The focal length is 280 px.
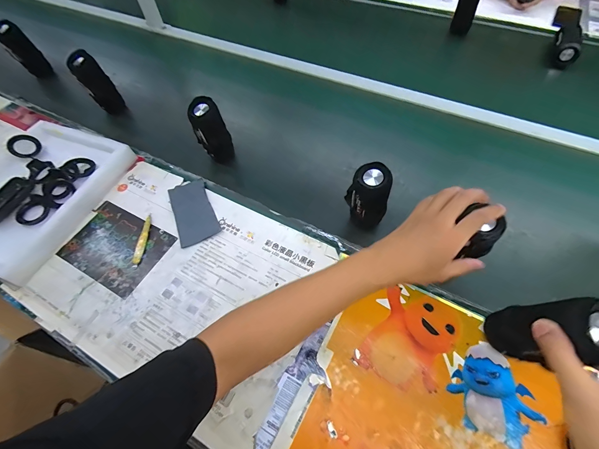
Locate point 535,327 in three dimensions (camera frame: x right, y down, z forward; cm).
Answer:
(25.3, 11.1, 30.5)

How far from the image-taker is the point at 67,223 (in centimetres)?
60.5

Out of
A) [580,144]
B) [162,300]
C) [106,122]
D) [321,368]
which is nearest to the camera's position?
[321,368]

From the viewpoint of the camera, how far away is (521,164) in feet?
2.698

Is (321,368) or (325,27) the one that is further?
(325,27)

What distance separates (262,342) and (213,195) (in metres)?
0.385

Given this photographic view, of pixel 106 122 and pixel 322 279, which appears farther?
pixel 106 122

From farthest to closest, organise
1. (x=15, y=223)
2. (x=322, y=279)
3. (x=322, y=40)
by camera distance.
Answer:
1. (x=322, y=40)
2. (x=15, y=223)
3. (x=322, y=279)

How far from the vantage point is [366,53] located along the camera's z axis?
138.7 cm

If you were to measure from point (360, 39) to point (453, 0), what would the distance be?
39.1 centimetres

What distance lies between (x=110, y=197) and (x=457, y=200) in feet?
2.307

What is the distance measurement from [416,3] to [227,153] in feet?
3.667

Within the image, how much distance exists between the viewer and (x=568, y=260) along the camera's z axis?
0.550m

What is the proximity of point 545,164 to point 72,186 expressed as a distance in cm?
119.0

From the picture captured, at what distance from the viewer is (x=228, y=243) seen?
57.1cm

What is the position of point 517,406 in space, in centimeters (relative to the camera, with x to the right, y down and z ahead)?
(31.5, 26.4, 41.2)

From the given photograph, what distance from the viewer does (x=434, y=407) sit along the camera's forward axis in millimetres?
417

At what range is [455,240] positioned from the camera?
362 millimetres

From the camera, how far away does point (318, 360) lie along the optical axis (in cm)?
45.4

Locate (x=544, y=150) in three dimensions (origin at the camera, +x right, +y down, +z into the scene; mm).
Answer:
(673, -203, 784)

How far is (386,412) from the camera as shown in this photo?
41.8 cm

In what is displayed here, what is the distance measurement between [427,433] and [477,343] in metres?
0.158

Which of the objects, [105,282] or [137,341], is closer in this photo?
[137,341]
